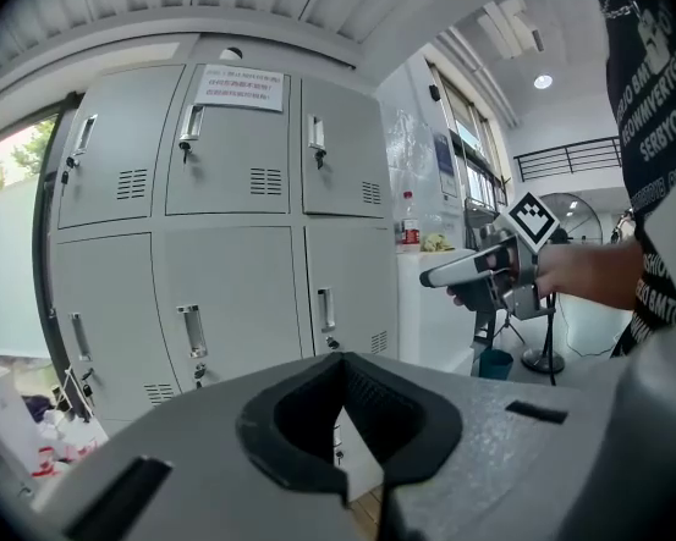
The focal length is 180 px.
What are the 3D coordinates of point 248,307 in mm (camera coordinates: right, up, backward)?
(-188, -78, -366)

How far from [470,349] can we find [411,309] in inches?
22.02

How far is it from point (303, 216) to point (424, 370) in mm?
400

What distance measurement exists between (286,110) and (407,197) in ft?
1.618

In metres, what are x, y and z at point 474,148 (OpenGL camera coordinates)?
(2.452, 2.173, -2.464)

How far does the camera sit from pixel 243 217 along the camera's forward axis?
1.163 ft

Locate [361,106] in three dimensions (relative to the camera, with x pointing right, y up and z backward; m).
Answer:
(0.075, 0.532, -0.475)

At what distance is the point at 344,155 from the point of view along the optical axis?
455mm

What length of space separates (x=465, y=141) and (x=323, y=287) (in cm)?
352.7

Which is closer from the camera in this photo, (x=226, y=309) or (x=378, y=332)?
(x=226, y=309)

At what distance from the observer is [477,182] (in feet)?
8.428

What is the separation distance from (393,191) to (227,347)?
0.701 meters

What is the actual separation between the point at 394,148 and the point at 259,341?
0.816m

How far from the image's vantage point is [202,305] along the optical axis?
0.320 metres

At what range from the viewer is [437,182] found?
79.9 centimetres

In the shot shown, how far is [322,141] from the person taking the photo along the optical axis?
16.34 inches

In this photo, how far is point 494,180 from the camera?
2993 mm

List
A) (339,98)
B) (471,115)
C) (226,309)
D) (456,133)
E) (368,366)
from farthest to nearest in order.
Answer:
1. (471,115)
2. (456,133)
3. (339,98)
4. (226,309)
5. (368,366)

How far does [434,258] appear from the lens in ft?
1.892

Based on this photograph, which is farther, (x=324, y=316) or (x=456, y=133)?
(x=456, y=133)

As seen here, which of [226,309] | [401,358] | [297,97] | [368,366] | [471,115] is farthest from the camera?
[471,115]

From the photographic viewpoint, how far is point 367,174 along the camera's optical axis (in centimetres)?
49.7

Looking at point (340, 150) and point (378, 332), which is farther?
point (378, 332)
